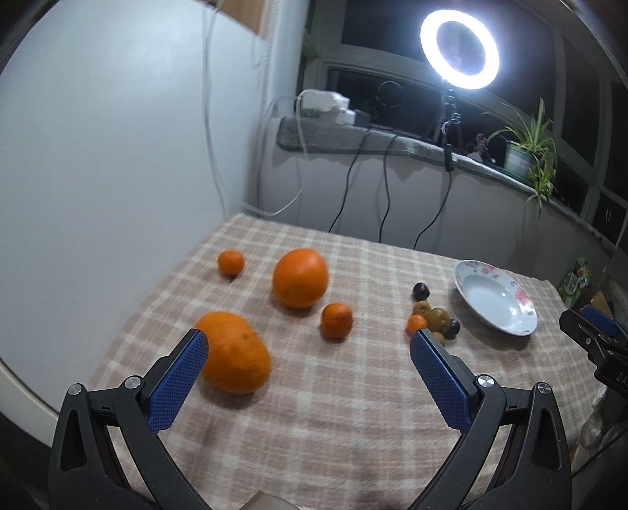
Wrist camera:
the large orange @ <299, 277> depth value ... 10 in
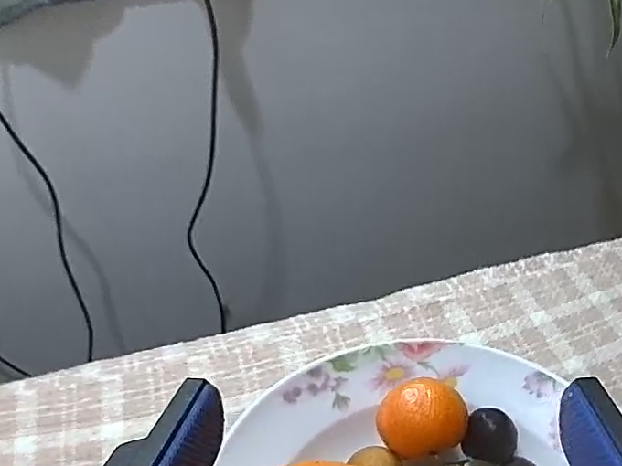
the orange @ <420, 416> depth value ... 8 in
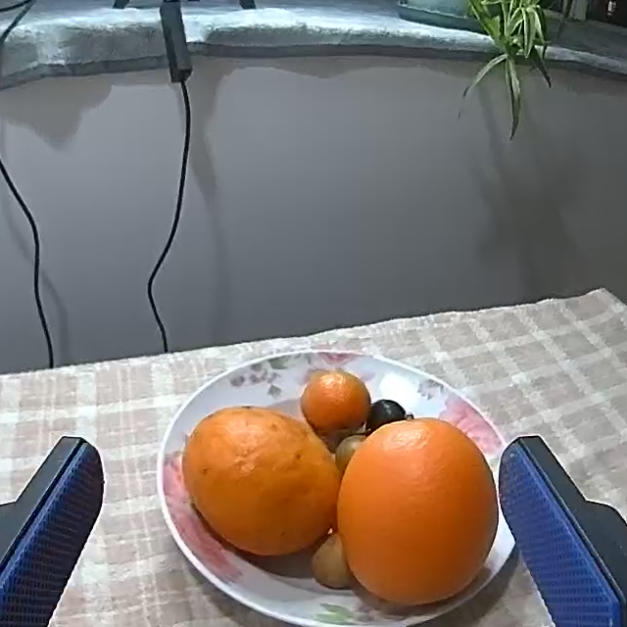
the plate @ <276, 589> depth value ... 9 in
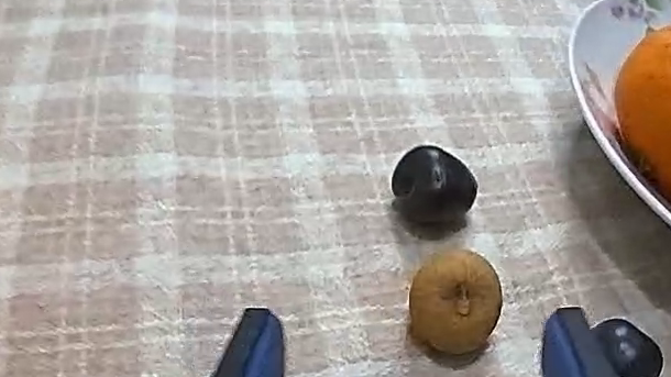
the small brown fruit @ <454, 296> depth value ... 7 in
